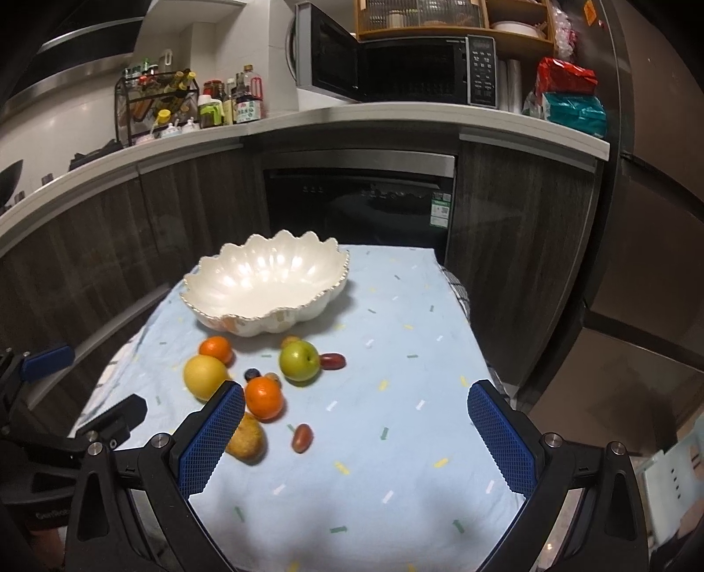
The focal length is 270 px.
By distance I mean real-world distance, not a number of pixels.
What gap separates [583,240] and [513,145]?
25.4 centimetres

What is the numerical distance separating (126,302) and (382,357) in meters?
0.65

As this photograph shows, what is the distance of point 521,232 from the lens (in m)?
0.50

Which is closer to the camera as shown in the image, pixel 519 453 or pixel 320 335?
pixel 519 453

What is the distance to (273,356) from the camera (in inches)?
13.58

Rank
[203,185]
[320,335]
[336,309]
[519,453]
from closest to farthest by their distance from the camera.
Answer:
[519,453]
[320,335]
[336,309]
[203,185]

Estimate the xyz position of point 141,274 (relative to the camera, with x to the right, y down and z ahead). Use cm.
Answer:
(-55.6, -7.6, 53.8)

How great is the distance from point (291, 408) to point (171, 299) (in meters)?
0.35

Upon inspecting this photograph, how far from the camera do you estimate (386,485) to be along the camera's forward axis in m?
0.20

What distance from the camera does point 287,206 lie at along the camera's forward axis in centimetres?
79.3

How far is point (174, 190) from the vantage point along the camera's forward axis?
1.811 ft

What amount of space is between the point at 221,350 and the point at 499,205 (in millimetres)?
583

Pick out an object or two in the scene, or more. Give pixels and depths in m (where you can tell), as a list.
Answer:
- green apple (299,361): 0.289 m
- fridge (651,220)
- microwave (396,66)
- oven (359,203): 0.672 m
- empty white scalloped bowl (264,288): 0.474 m
- yellow lemon (205,377): 0.255 m

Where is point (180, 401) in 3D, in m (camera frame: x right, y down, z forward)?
(-0.218, 0.121, 0.269)

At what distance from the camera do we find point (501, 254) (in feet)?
1.82

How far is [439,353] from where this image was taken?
332 millimetres

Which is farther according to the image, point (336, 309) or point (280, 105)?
point (280, 105)

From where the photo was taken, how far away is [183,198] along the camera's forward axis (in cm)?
58.8
